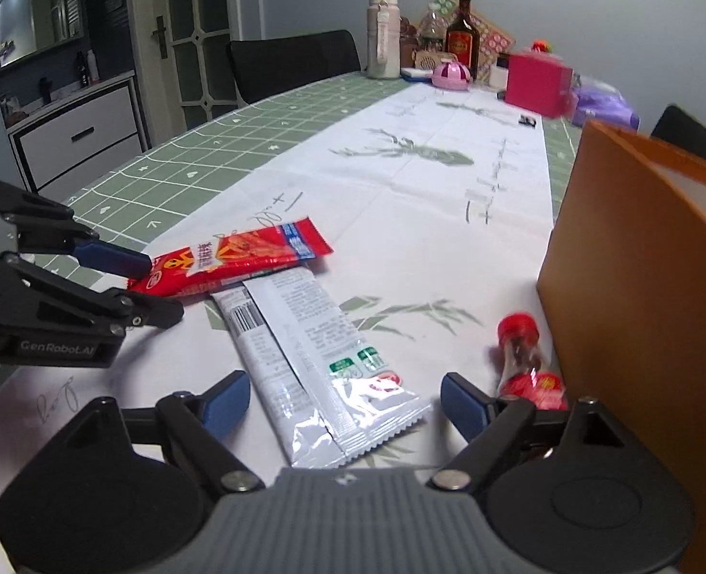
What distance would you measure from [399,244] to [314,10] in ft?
3.737

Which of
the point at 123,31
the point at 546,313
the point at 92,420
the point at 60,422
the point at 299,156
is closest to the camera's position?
the point at 92,420

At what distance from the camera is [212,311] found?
203 mm

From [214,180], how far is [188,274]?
180 mm

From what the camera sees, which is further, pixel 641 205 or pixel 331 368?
pixel 331 368

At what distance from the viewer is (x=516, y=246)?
0.827ft

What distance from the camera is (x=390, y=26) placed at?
678 mm

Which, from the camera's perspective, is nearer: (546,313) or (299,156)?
(546,313)

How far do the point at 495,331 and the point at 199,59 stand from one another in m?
1.814

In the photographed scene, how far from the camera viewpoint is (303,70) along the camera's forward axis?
77.1 centimetres

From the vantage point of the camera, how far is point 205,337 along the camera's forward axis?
7.40 inches

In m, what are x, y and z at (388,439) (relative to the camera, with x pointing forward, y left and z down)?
(0.145, -0.015, 0.065)

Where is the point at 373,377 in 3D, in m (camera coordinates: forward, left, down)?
(0.162, -0.010, 0.041)

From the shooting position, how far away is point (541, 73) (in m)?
0.552

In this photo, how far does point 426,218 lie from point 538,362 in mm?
163

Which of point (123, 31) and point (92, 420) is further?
point (123, 31)

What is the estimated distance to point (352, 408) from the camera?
152mm

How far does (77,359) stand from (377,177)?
296 mm

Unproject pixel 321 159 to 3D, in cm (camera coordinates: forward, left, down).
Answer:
(37.3, 3.3, -13.8)

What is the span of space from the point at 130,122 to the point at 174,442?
6.787 ft

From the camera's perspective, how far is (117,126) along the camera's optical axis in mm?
1462

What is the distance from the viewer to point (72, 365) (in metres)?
0.107

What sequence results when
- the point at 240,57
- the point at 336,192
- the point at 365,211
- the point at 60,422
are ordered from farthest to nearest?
the point at 240,57 > the point at 336,192 > the point at 365,211 > the point at 60,422
